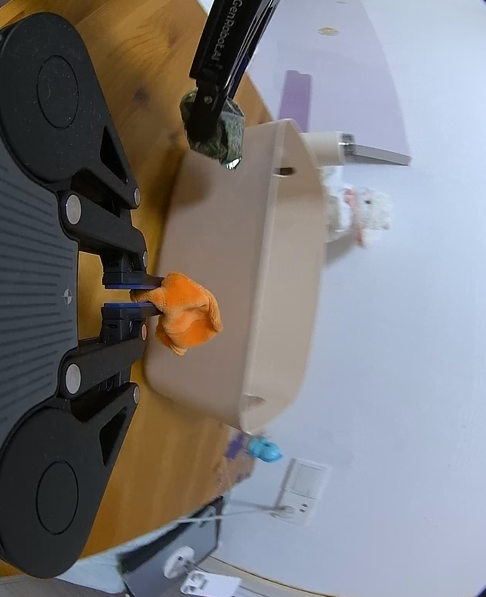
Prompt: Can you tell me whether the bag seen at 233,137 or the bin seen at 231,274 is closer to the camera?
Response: The bag.

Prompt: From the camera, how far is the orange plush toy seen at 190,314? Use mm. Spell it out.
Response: One hundred thirty-nine millimetres.

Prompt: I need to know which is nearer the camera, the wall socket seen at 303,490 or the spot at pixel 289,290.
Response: The spot at pixel 289,290.

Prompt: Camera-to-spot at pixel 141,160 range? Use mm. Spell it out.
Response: Two hundred thirty-five millimetres.

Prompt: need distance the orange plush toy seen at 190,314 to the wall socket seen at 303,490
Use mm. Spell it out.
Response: Six hundred twenty-six millimetres.

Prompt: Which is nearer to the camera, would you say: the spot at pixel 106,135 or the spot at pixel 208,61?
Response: The spot at pixel 106,135.

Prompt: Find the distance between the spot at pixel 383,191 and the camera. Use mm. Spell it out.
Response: Six hundred sixty-three millimetres.

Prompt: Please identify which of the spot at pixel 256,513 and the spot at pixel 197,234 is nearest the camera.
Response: The spot at pixel 197,234.

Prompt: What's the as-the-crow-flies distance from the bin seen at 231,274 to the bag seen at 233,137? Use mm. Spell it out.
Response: Ninety-nine millimetres.

